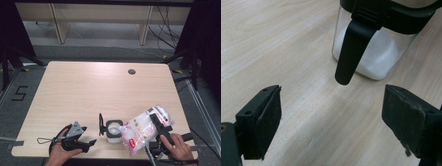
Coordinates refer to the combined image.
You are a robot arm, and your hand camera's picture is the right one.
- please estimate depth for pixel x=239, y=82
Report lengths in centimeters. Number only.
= 15.1
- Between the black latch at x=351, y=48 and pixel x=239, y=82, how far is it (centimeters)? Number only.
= 12.0
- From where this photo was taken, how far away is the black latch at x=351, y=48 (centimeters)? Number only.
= 11.6
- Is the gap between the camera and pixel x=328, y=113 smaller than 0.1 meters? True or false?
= False
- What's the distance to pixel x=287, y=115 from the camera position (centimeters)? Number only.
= 13.9
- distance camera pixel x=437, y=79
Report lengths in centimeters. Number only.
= 19.0
